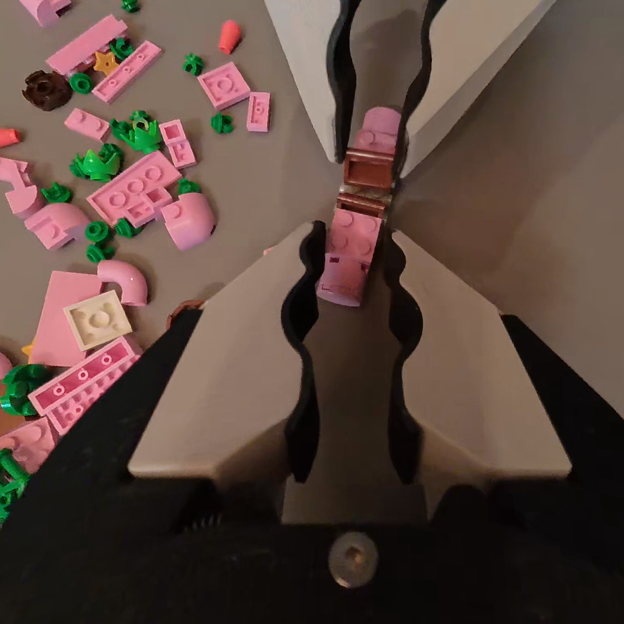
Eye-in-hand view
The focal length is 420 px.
Tell me how far into the scene the long pink assembly near [348, 247] sits, measured from the camera. Answer in cm. No need to be exact.
Answer: 14cm
Please tell me the depth of the grey table near [539, 203] as seen from the camera. Answer in cm. No need to be exact.
Answer: 16cm
Quick one: depth of the surface at [256, 488], in cm? No need to be exact.
Answer: 6cm
Which is the far one, the surface at [130, 60] or the surface at [210, 352]?
Answer: the surface at [130, 60]
What is the depth separation between the surface at [182, 435] and the surface at [297, 215], the farther of the two, in cm? No need to be exact.
Answer: 9cm
